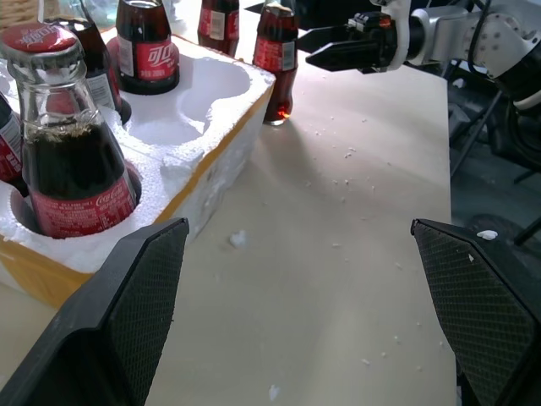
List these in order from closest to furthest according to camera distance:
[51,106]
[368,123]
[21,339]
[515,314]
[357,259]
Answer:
[515,314], [51,106], [21,339], [357,259], [368,123]

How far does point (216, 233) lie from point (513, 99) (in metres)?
0.39

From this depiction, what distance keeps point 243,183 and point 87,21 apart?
0.19 meters

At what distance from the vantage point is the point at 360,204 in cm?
36.2

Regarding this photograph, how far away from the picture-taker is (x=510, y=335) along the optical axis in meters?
0.06

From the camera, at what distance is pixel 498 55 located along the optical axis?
1.220ft

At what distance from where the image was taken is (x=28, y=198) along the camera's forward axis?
178mm

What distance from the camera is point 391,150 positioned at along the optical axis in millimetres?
449

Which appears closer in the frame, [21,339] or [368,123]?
[21,339]

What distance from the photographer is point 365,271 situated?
0.30 meters

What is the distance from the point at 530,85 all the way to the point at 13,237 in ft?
1.61

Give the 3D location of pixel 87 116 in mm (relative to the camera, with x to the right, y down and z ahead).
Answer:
(-82, -40, 147)

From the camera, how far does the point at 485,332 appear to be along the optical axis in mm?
68

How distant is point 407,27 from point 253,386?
1.284 ft

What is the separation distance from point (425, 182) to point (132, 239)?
1.336ft

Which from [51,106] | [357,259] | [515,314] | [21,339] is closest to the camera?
[515,314]

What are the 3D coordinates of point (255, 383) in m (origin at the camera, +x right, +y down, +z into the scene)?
(-0.010, 0.120, 0.222)

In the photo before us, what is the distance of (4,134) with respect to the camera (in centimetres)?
18.3

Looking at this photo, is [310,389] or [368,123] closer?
[310,389]

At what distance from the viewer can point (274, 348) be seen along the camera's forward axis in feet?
0.79

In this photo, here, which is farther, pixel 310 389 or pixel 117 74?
pixel 117 74

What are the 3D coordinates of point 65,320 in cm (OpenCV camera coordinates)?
(-3.6, 2.0, 5.8)

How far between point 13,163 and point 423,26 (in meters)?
0.42
